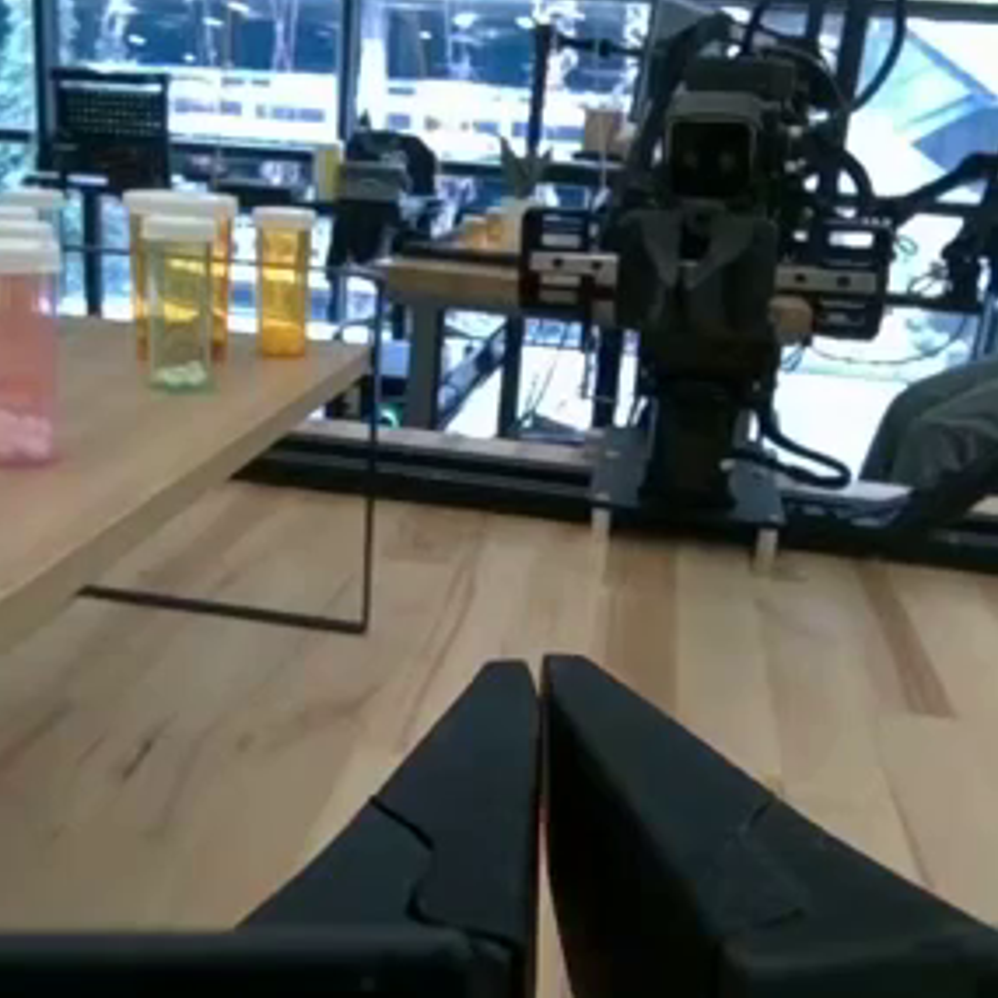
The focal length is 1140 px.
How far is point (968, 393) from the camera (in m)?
2.25
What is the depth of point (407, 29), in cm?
406.5
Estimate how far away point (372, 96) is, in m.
4.15
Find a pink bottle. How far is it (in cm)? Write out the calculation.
Location: (8, 260)
Opposite edges: (10, 239), (10, 467)
Apparent size = 467 - 239 = 228 px
True size: about 6.3 cm
Distance = focal length * true size / apparent size = 1140 * 6.3 / 228 = 31.5 cm
